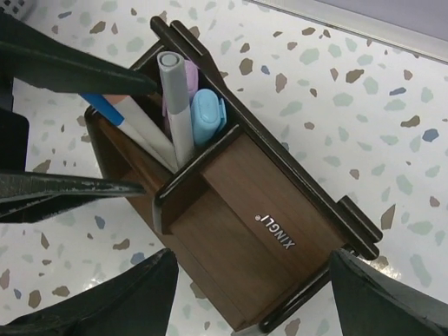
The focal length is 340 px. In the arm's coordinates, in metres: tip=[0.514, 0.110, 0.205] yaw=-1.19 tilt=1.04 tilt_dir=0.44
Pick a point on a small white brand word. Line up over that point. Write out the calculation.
Small white brand word: at (274, 227)
Going straight down, the gripper lands at: (267, 260)
Error right in the image ≈ 0.008 m
Error up in the image ≈ 0.017 m
Image right, in the arm's axes = (cos(yaw), sin(yaw)) = (cos(-1.19), sin(-1.19)) = (0.372, -0.928)
Image up, in the arm's axes = (-sin(yaw), cos(yaw)) = (0.928, 0.372)
Move = error right × image right + error up × image up = 0.008 × (0.372, -0.928) + 0.017 × (0.928, 0.372) = (0.019, -0.001) m
Target = tip + move = (0.514, 0.110) + (0.019, -0.001) = (0.533, 0.109) m
Distance to move = √(0.019² + (-0.001)²) = 0.019 m
Lined up before the move (within 0.02 m)? 0.019 < 0.02, so yes
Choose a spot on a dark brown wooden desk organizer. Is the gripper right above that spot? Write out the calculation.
Dark brown wooden desk organizer: at (202, 210)
Going straight down, the gripper lands at: (267, 260)
Error right in the image ≈ -0.048 m
Error up in the image ≈ 0.036 m
Image right, in the arm's axes = (cos(yaw), sin(yaw)) = (cos(-1.19), sin(-1.19)) = (0.372, -0.928)
Image up, in the arm's axes = (-sin(yaw), cos(yaw)) = (0.928, 0.372)
Move = error right × image right + error up × image up = -0.048 × (0.372, -0.928) + 0.036 × (0.928, 0.372) = (0.016, 0.058) m
Target = tip + move = (0.514, 0.110) + (0.016, 0.058) = (0.530, 0.168) m
Distance to move = √(0.016² + 0.058²) = 0.060 m
Lined up (within 0.02 m)? 0.060 ≥ 0.02, so no
